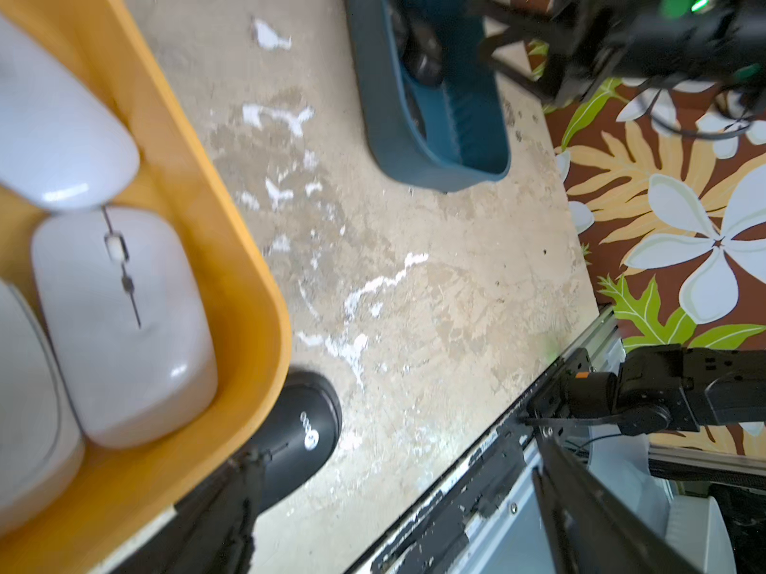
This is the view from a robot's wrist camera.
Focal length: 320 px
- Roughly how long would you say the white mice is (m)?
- 0.108m
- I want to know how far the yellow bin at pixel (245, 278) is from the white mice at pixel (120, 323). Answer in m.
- 0.055m
